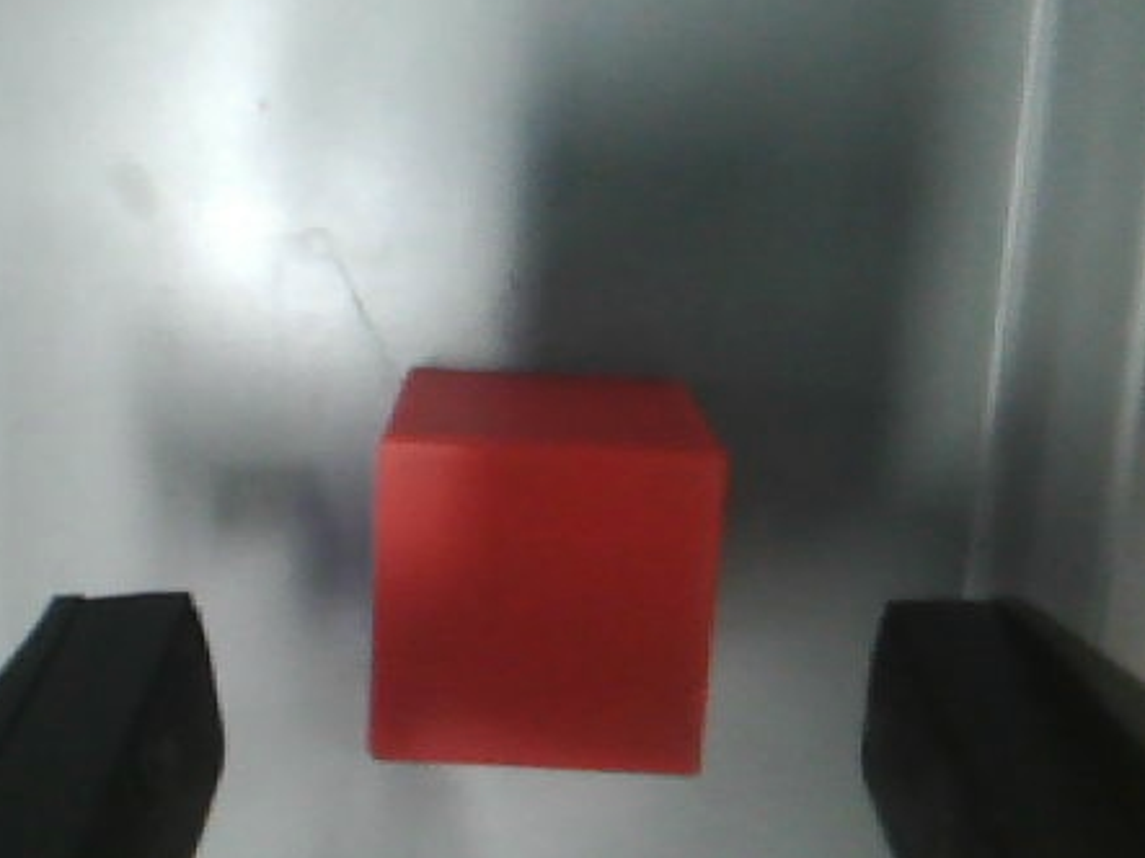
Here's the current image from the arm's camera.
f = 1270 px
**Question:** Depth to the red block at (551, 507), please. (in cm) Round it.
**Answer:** Around 13 centimetres.

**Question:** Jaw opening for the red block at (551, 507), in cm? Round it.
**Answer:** 3 centimetres, roughly.

